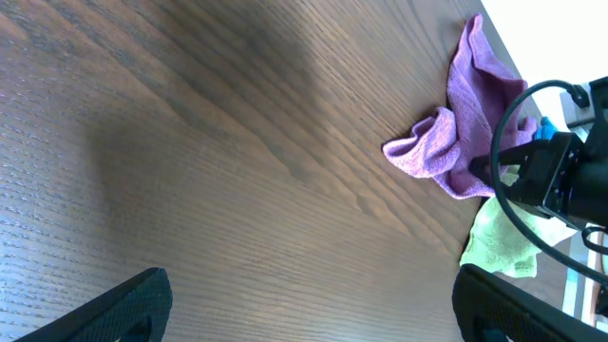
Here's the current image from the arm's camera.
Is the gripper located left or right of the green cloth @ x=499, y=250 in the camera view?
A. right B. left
B
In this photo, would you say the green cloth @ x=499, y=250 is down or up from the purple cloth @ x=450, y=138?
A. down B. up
A
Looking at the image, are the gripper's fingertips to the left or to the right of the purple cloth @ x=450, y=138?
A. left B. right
A
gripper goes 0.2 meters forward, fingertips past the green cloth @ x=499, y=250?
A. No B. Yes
A
